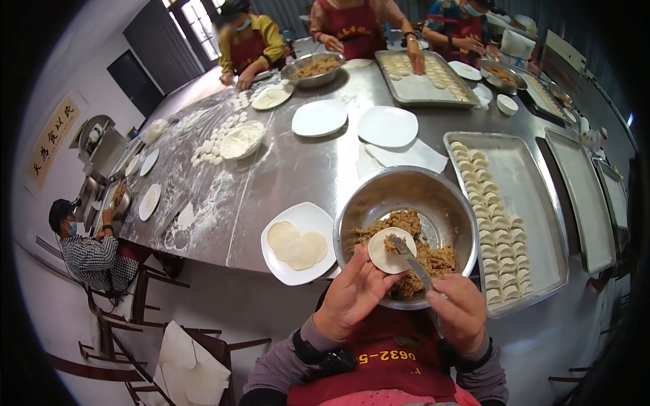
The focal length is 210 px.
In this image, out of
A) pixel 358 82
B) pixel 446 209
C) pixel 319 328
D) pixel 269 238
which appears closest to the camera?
pixel 319 328

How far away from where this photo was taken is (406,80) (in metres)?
0.67

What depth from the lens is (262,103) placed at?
73.3cm

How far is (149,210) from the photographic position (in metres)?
0.62

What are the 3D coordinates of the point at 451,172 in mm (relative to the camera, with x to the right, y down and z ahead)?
(345, -105, 502)

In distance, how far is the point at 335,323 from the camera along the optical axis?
0.25 m

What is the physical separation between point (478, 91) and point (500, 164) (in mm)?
340

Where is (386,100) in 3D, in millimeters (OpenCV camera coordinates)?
(206, -384, 640)

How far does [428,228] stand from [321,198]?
0.27 m

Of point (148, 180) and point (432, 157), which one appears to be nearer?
point (432, 157)

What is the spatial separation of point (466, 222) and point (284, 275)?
1.307 feet

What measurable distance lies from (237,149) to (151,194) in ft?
1.72

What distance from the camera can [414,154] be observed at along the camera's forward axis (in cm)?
51.5

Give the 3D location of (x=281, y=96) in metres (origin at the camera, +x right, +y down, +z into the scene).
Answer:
(-0.188, -0.453, 0.731)

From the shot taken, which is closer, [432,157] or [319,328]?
[319,328]

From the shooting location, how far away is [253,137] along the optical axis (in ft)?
1.97

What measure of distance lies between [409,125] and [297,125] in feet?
1.16

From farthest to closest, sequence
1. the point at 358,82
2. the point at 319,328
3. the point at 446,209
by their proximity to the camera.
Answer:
the point at 358,82
the point at 446,209
the point at 319,328

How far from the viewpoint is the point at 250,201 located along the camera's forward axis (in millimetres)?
560

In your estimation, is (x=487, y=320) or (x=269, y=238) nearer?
(x=487, y=320)

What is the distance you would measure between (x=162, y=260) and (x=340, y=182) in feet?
4.14

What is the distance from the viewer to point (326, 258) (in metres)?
0.44

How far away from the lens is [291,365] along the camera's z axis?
0.25 metres
